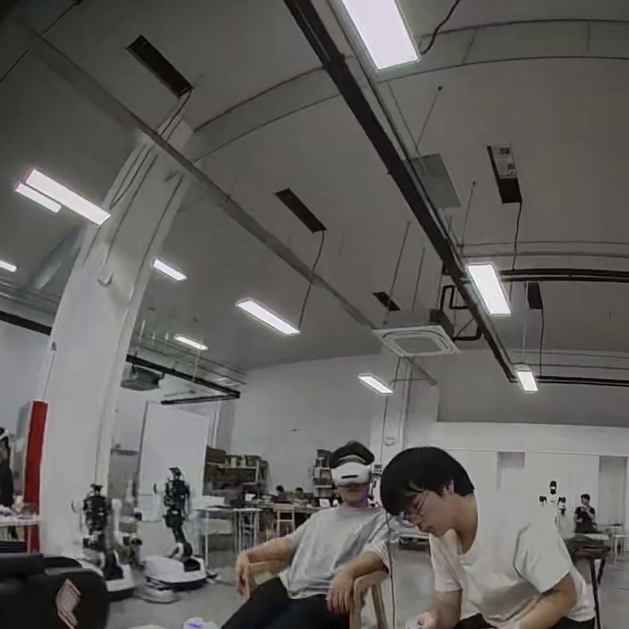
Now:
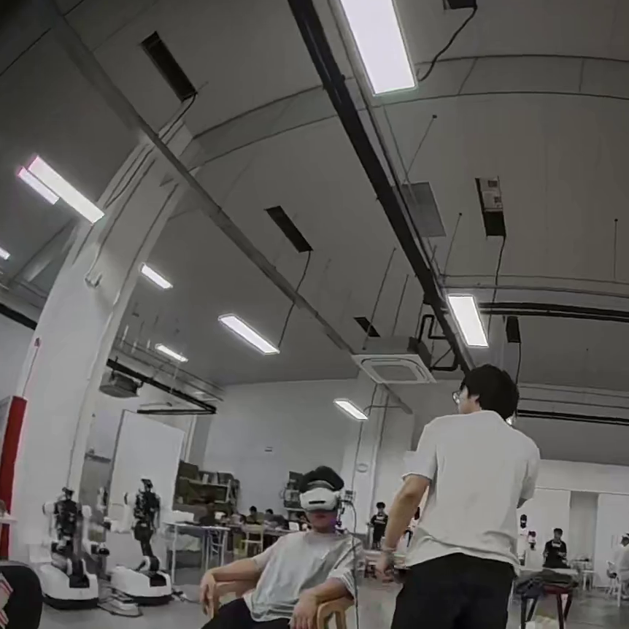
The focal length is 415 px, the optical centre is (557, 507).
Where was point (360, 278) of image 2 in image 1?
[376, 253]
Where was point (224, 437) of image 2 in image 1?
[249, 420]
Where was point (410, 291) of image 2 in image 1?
[428, 263]
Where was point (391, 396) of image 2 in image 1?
[415, 368]
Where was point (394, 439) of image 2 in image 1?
[420, 411]
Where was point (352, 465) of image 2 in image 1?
[380, 439]
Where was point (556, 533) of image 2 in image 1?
[584, 499]
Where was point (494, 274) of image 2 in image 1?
[513, 240]
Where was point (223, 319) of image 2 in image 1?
[241, 304]
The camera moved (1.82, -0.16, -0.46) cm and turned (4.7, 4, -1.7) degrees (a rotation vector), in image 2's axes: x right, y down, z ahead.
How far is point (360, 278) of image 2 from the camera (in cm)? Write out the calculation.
In image 1: (376, 253)
Lens distortion: too large to triangulate
Depth ≈ 601.7 cm
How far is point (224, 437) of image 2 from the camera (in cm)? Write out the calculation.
In image 1: (249, 420)
Lens distortion: too large to triangulate
Depth ≈ 820.5 cm
